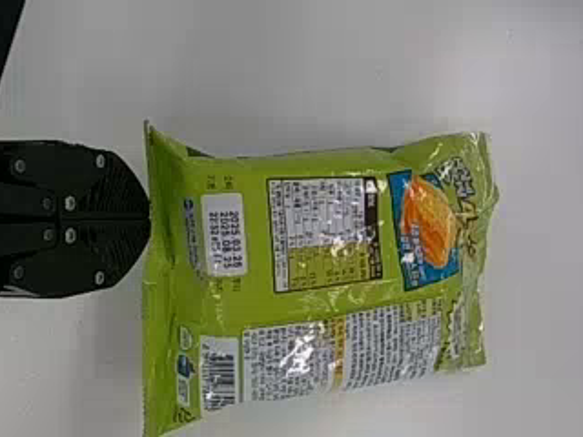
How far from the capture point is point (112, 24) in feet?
0.832

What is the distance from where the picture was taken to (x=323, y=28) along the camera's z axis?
11.53 inches

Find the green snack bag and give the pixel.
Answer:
(316,237)

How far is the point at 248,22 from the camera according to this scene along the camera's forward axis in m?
0.278

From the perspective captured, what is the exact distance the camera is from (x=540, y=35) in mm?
348

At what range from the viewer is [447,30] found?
1.059 feet

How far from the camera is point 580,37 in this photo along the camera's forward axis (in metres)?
0.360
